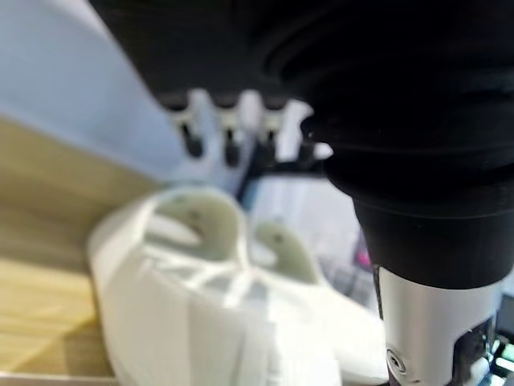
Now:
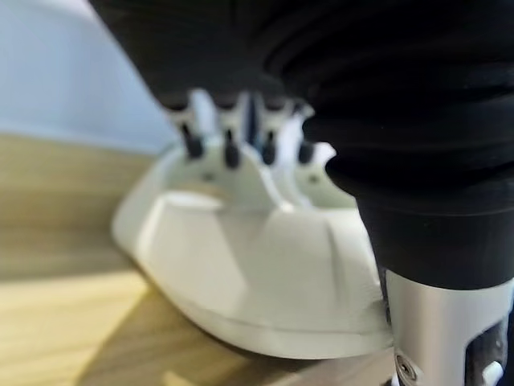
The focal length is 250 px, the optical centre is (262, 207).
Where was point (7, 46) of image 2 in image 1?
[59, 62]
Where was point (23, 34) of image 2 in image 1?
[75, 57]
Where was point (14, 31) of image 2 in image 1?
[68, 52]
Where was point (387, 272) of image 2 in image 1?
on the gripper
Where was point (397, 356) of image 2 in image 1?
on the gripper
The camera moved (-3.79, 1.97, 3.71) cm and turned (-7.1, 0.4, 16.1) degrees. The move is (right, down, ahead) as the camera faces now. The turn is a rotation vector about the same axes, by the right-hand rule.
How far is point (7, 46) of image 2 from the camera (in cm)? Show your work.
Match in image 1: (59, 62)
Lens distortion: too large to triangulate
Estimated depth: about 21.6 cm
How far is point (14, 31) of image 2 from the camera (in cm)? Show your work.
Match in image 1: (68, 52)
Lens distortion: too large to triangulate
Estimated depth: about 21.7 cm
